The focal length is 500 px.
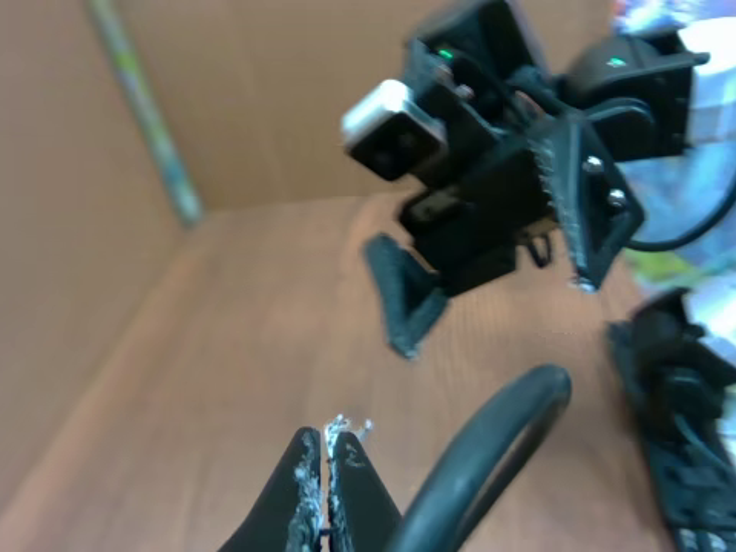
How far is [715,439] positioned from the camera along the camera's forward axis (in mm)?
476

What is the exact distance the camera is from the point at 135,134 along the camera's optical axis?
0.916 m

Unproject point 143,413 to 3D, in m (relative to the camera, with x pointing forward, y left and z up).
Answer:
(0.679, 0.317, -0.194)

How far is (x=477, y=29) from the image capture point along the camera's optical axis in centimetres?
30.5

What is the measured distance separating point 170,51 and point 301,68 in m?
0.244

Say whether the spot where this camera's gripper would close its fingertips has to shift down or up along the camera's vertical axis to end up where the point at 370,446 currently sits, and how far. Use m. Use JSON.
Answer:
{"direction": "down", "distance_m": 0.165}

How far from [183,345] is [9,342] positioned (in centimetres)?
23.6

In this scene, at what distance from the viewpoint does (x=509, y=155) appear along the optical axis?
0.263 m

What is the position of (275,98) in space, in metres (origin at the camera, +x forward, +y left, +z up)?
(0.922, 0.175, 0.331)

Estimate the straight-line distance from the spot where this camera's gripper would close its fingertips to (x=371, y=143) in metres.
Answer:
0.198

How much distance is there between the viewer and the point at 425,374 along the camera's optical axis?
64.8 centimetres

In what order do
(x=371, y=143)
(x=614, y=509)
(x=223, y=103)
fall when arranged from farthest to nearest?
(x=223, y=103), (x=614, y=509), (x=371, y=143)

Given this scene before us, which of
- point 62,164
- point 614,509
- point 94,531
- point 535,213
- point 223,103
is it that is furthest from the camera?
point 223,103

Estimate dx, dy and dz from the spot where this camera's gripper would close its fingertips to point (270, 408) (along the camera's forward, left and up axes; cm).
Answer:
(55.2, 12.1, -14.0)

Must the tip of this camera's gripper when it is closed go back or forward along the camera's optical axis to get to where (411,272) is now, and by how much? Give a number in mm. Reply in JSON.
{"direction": "forward", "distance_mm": 214}

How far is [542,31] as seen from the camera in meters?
0.807

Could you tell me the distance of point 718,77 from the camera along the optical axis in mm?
289

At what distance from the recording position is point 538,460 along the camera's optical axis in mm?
536

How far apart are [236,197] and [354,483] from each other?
41.90 inches

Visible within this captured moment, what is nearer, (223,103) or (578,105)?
(578,105)

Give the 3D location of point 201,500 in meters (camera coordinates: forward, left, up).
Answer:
(0.561, 0.193, -0.260)

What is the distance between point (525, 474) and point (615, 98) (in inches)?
15.19

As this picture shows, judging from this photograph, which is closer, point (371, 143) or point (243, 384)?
point (371, 143)

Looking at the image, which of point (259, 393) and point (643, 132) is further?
point (259, 393)

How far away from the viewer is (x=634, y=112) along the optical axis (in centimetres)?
29.1

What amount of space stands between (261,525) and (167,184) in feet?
3.461

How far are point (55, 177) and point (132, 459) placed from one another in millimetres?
437
